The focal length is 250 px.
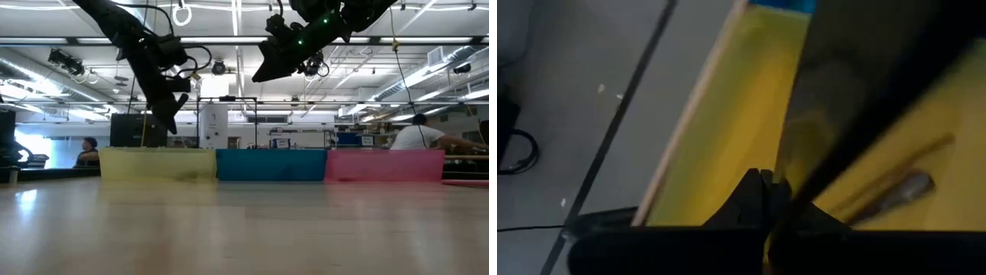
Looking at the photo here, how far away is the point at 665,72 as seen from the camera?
132.2 cm

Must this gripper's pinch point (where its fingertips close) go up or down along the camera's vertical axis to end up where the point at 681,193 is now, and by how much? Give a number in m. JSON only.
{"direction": "down", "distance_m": 0.029}

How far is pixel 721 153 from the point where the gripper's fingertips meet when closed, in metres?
0.129

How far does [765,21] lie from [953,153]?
16.9cm

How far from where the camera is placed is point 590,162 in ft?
4.514

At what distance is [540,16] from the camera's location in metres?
1.776

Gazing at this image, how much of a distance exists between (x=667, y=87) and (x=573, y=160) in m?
0.717

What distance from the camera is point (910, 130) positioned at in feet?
0.621

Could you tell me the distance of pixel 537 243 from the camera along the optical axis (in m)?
1.403

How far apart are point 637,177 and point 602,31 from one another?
98.1 cm

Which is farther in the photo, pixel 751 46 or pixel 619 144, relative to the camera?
pixel 619 144

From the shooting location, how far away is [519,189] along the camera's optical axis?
1524 mm

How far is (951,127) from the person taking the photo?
7.10 inches

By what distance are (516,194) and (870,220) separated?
2.030m

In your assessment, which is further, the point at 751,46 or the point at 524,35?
the point at 524,35

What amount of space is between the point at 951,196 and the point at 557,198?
1760mm

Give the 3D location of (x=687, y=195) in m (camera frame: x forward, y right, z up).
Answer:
(0.228, -0.052, -0.052)

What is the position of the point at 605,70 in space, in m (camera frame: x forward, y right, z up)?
(1.470, -0.826, 0.418)

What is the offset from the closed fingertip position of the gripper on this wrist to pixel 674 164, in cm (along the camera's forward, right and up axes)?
(9.3, -6.6, -0.1)

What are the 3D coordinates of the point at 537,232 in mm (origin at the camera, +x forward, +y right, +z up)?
(1417, -1188, -538)

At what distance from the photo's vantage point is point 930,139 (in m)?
0.184

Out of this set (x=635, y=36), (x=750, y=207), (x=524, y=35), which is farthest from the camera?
(x=524, y=35)

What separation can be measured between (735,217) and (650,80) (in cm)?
141.6

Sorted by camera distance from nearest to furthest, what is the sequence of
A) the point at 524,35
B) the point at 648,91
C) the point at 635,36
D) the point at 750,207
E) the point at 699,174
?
the point at 750,207
the point at 699,174
the point at 648,91
the point at 635,36
the point at 524,35

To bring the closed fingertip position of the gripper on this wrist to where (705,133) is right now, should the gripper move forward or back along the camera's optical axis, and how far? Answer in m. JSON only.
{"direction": "forward", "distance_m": 0.109}

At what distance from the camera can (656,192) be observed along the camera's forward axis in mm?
199

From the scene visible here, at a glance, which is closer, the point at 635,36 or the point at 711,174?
the point at 711,174
